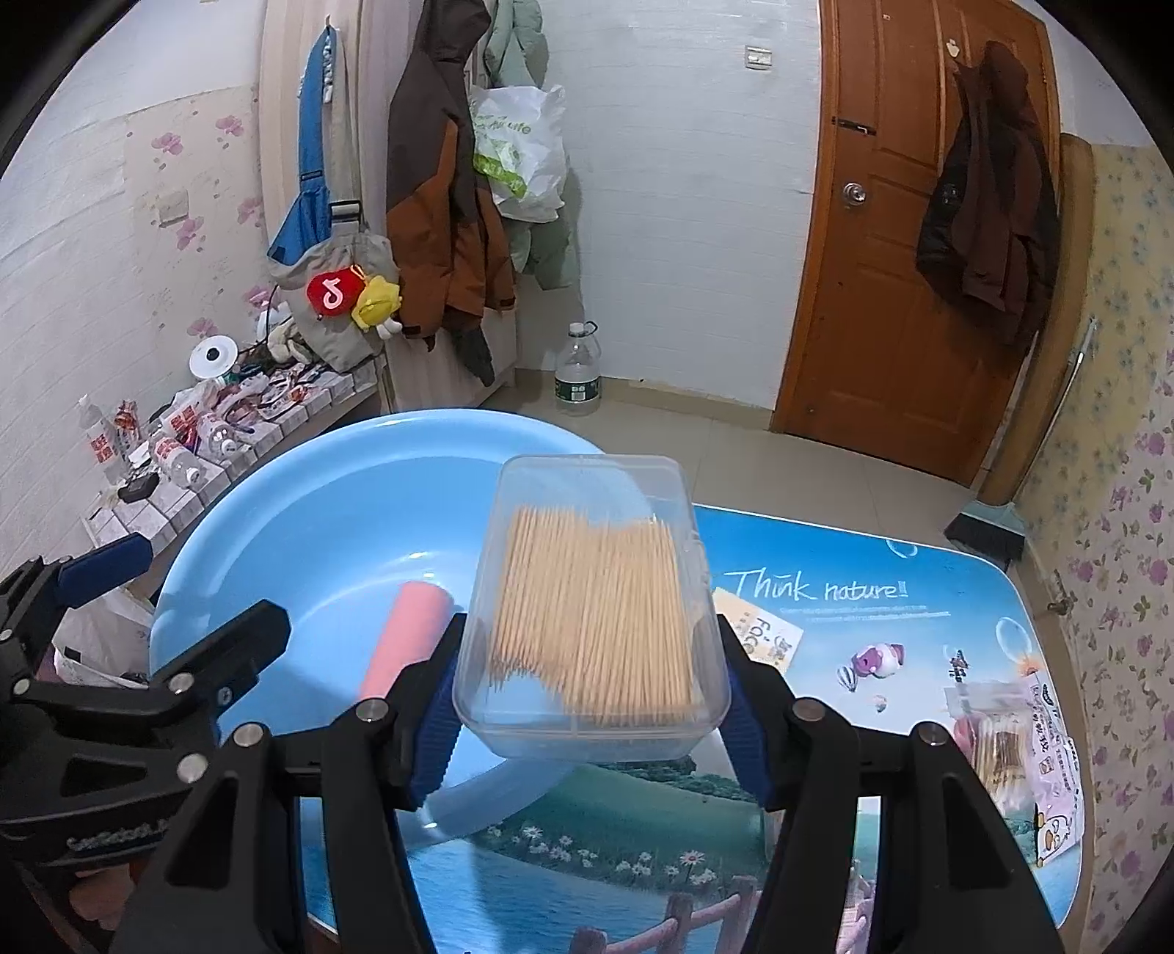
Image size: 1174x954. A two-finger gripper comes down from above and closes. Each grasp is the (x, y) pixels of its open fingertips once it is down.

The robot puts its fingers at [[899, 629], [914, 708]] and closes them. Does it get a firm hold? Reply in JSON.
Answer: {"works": false, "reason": "slips"}

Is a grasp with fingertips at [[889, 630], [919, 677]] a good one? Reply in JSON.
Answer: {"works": false, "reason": "misses"}

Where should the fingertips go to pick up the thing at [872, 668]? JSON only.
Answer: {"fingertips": [[869, 641], [883, 691]]}

